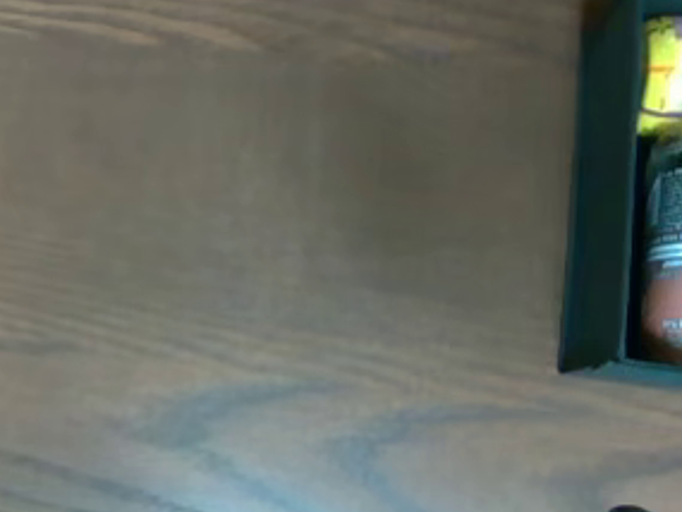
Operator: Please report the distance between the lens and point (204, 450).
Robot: Approximately 40.1 cm.
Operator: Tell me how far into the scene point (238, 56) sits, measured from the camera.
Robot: Approximately 44.5 cm.
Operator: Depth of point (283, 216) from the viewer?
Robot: Approximately 42.6 cm.
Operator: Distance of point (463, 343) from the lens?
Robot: Approximately 41.1 cm.
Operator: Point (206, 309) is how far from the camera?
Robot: Approximately 41.6 cm.
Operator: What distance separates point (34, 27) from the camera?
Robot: Approximately 45.3 cm.
